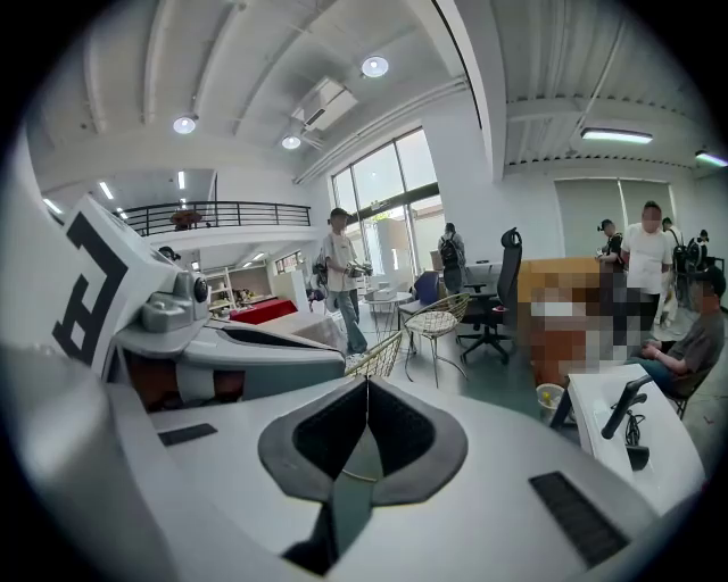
farther from camera: the spot at pixel (250, 192) or the spot at pixel (405, 363)? Return JSON.
Answer:
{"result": "spot at pixel (250, 192)"}
Distance of the spot at pixel (291, 240) from the lens in m? Return JSON.
Answer:
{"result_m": 4.91}
Is the spot at pixel (220, 248) set back farther from the camera than the spot at pixel (336, 159)? Return JSON.
Answer:
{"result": false}
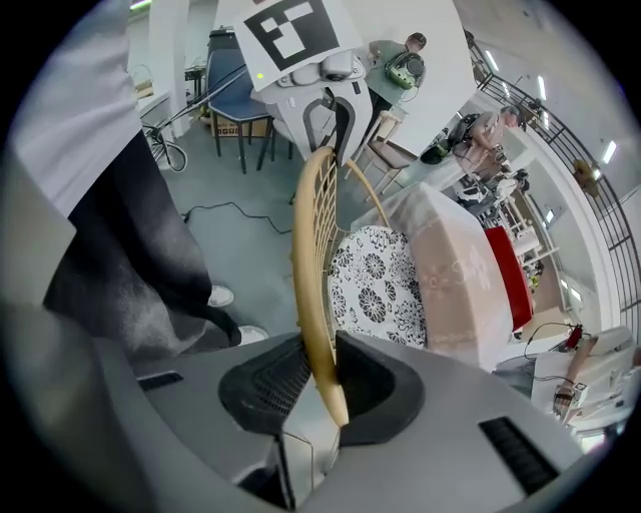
farther from camera: the spot at pixel (249, 297) or the spot at pixel (270, 164)? Return JSON.
Answer:
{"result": "spot at pixel (270, 164)"}
Distance of the spot at pixel (300, 147) from the lens in m? Return JSON.
Answer:
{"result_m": 0.16}
Is the spot at pixel (261, 215) set back farther from the camera than the spot at pixel (358, 191)? Return JSON.
Answer:
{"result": false}
